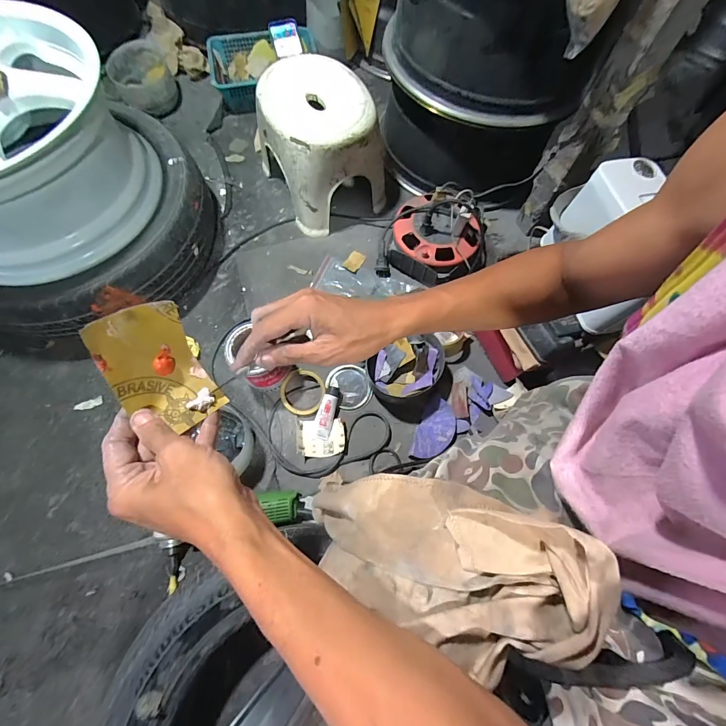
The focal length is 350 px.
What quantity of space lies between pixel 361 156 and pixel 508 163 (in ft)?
1.177

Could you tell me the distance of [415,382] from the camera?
685mm

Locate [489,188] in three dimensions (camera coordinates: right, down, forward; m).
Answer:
(0.315, -0.436, 0.861)

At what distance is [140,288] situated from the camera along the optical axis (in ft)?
2.233

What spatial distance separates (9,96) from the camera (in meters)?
0.527

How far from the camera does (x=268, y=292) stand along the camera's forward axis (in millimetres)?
834

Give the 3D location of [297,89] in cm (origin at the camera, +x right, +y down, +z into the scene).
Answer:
(-14.2, -58.6, 74.1)

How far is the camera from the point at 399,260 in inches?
33.50

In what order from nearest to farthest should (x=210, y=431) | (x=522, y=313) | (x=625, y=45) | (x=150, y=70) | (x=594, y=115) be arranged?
1. (x=210, y=431)
2. (x=522, y=313)
3. (x=625, y=45)
4. (x=594, y=115)
5. (x=150, y=70)

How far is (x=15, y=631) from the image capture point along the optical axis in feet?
1.939

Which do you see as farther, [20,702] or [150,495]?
[20,702]

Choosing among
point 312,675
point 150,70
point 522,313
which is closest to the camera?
point 312,675

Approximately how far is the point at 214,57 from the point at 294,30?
24.8 centimetres

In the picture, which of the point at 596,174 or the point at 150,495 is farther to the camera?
the point at 596,174

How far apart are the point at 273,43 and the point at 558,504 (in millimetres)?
1364

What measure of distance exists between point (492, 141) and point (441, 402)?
59.0 centimetres

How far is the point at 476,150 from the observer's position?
0.788 meters

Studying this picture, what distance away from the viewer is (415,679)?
18.3cm

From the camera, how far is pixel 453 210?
0.787 m

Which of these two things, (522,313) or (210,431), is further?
(522,313)

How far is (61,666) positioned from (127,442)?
0.641 meters

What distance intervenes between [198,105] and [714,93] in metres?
1.424

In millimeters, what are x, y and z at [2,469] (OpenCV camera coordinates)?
(-710, 211, 681)
